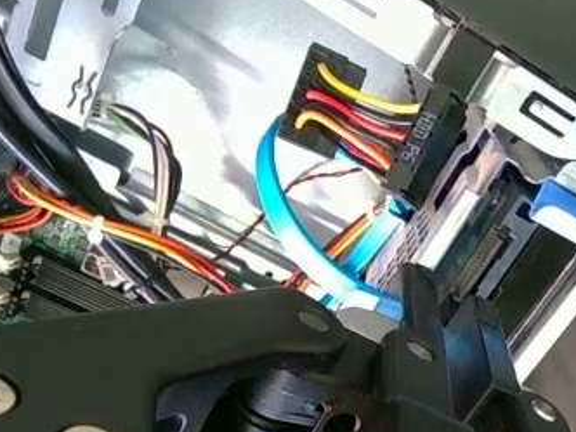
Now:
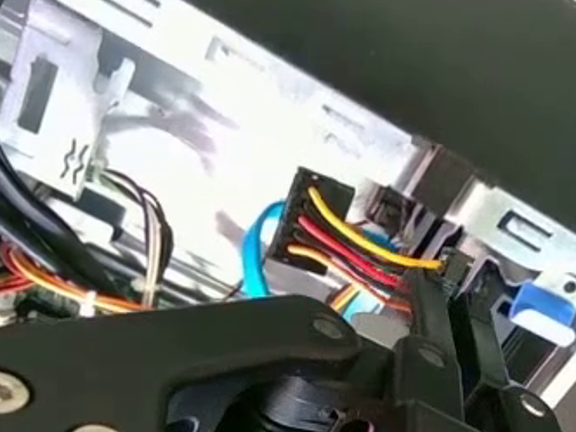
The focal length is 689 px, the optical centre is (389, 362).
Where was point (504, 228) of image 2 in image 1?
[526, 111]
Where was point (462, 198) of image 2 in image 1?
[484, 79]
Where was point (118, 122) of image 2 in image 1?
[125, 61]
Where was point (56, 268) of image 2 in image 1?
[64, 191]
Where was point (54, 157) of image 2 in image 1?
[61, 86]
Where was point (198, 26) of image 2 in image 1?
out of view
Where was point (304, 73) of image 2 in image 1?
out of view
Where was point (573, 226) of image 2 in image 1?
out of view
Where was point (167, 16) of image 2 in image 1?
out of view
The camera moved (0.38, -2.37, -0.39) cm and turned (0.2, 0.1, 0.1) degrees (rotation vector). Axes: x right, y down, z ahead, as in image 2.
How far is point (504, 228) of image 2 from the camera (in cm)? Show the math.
Match in image 1: (526, 111)
Lens distortion: small
Without the rotation = (526, 111) rotated by (-0.2, -0.1, -0.1) degrees = (524, 114)
Shift in y = 114 - 228 = -114 px
Pixels from centre = 114 - 362 = -248 px
Depth = (focal length * move down - pixels from centre * move ahead) / shift = (689 * (-2.37) - (-248) * (-0.39)) / (-114) = (-1632.93 - 96.72) / (-114) = -1729.65 / (-114) = 15.2 cm
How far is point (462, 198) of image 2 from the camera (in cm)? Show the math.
Match in image 1: (484, 79)
Lens distortion: small
Without the rotation = (484, 79) rotated by (-0.2, -0.1, -0.1) degrees = (482, 82)
Shift in y = 82 - 198 = -116 px
Pixels from centre = 82 - 362 = -280 px
Depth = (focal length * move down - pixels from centre * move ahead) / shift = (689 * (-2.37) - (-280) * (-0.39)) / (-116) = (-1632.93 - 109.2) / (-116) = -1742.13 / (-116) = 15.0 cm
